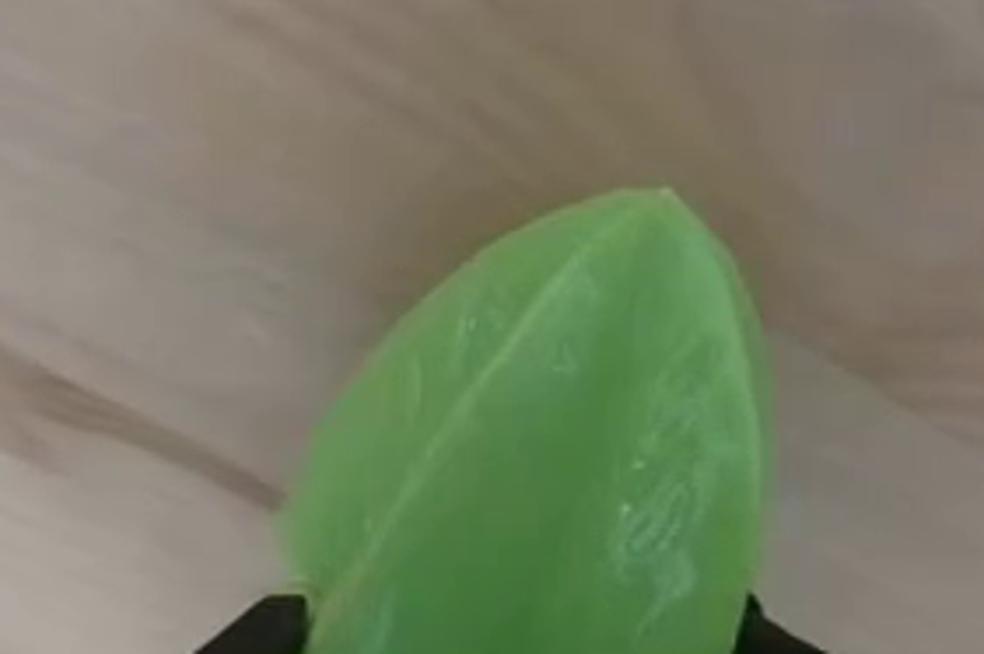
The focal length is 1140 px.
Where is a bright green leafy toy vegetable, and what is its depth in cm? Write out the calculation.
Position in the image: (523, 512)
Edge pixels: (298, 566), (745, 600)
Size in pixels = sqrt((745 - 298)^2 + (600 - 566)^2) = 448 px
True size ≈ 3.7 cm
Distance = focal length * true size / size in pixels = 1140 * 3.7 / 448 = 9.4 cm
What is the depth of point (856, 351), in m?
0.121
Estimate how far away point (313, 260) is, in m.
0.122
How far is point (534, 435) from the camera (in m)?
0.086
